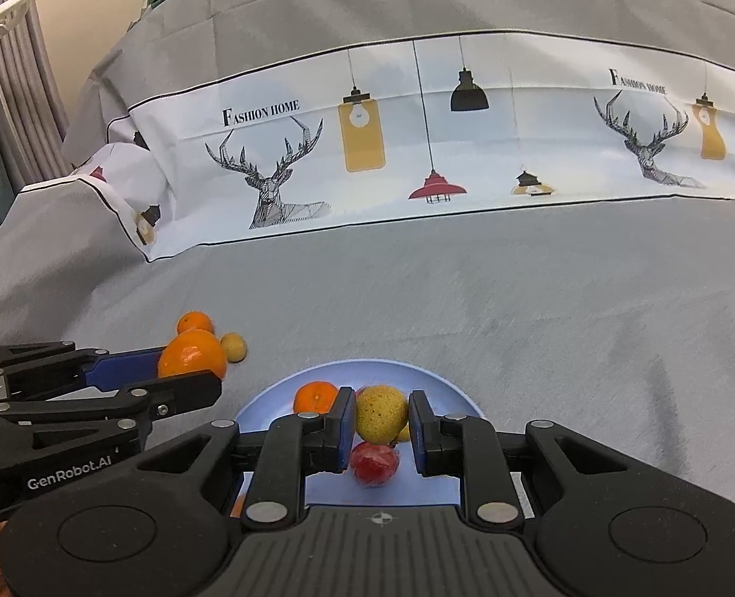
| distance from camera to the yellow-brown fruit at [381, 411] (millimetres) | 130 |
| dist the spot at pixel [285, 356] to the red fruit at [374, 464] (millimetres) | 177 |
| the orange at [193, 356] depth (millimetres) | 186 |
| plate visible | yes |
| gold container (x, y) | no gold container in view |
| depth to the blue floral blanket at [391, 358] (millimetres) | not in view |
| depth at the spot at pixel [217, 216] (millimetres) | 594 |
